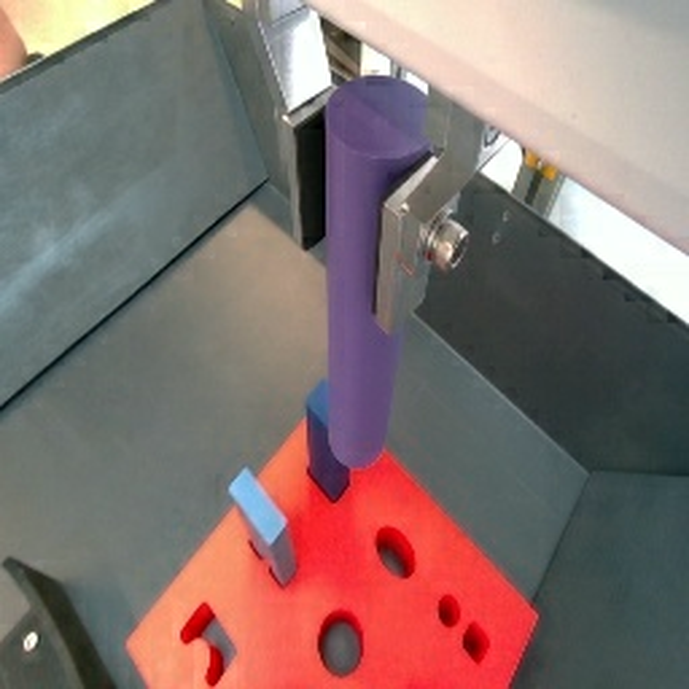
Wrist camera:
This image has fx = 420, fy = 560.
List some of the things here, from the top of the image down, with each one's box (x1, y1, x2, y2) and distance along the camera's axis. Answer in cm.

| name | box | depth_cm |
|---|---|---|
| dark blue block | [307, 379, 350, 501] | 33.4 |
| red board with holes | [126, 423, 536, 689] | 33.4 |
| light blue block | [229, 468, 296, 587] | 25.9 |

